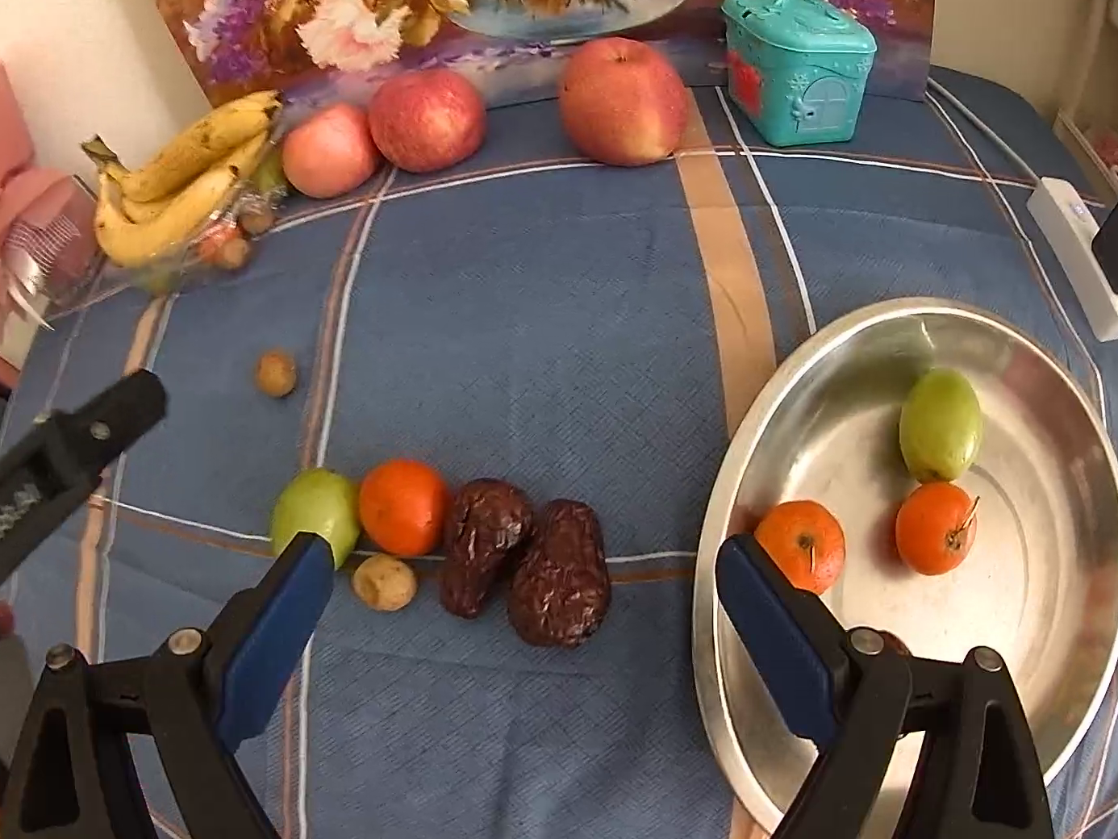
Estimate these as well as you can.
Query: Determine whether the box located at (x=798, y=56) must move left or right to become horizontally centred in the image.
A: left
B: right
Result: A
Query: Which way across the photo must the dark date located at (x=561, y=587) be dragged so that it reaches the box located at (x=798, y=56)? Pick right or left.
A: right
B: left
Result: A
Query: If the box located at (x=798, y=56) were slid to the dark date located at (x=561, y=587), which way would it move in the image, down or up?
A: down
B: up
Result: A
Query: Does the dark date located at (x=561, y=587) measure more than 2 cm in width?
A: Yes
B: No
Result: A
